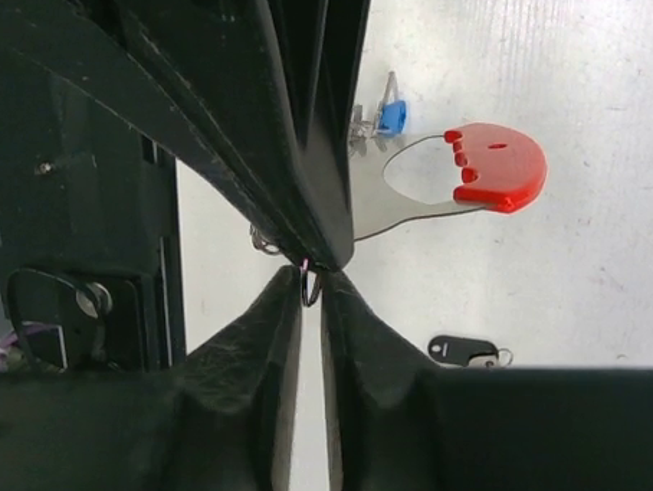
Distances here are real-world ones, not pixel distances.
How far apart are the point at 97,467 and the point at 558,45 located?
351mm

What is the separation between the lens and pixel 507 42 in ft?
1.07

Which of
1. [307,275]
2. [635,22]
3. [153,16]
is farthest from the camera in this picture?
[635,22]

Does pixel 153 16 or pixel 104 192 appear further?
pixel 104 192

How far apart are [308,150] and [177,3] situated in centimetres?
4.3

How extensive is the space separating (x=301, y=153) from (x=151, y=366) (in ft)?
1.30

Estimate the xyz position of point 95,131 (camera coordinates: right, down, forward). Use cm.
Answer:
(-16.4, -8.1, 39.6)

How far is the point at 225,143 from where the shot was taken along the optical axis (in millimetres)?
93

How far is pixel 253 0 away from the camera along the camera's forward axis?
2.70 inches

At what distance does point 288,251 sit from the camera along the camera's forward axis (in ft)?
0.41

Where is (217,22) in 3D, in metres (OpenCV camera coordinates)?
(-0.014, -0.029, 0.072)

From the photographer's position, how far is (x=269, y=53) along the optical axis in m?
0.08

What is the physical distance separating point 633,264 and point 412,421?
1.218 feet

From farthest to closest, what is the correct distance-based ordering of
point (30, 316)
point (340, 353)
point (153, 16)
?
point (30, 316)
point (340, 353)
point (153, 16)

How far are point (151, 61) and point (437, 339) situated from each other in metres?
0.35

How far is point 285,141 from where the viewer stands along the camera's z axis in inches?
3.63

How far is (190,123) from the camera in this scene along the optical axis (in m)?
0.09

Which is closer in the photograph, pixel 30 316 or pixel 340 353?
pixel 340 353

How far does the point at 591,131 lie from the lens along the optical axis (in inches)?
13.26

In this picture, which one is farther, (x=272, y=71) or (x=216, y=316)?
(x=216, y=316)

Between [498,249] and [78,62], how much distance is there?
0.33m

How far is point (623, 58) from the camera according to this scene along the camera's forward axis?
1.046 feet

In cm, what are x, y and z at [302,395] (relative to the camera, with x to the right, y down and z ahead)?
(-1.8, 11.5, 44.4)
